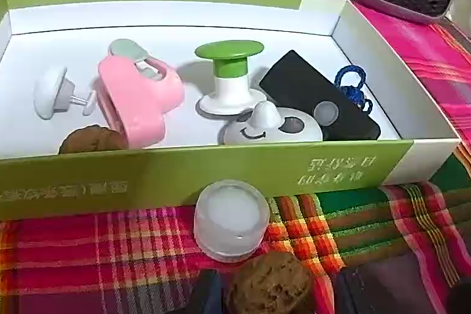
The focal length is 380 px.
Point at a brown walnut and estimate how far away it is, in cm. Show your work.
Pixel: (271, 297)
Endpoints: (227, 297), (314, 297)
Size in the image = 314 - 227 = 87 px
Real size ≈ 2.7 cm
Depth = focal length * real size / size in the image = 380 * 2.7 / 87 = 11.8 cm
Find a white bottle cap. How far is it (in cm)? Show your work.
Pixel: (232, 219)
Endpoints: (194, 209), (265, 233)
Size in the image = sqrt((265 - 194)^2 + (233 - 209)^2) = 75 px
Real size ≈ 2.7 cm
Depth = focal length * real size / size in the image = 380 * 2.7 / 75 = 13.7 cm
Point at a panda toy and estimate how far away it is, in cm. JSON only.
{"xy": [273, 127], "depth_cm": 15.9}
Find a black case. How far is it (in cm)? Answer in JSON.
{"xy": [317, 95], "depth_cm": 18.7}
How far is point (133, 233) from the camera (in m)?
0.134
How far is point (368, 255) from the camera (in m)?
0.161
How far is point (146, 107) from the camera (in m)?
0.151
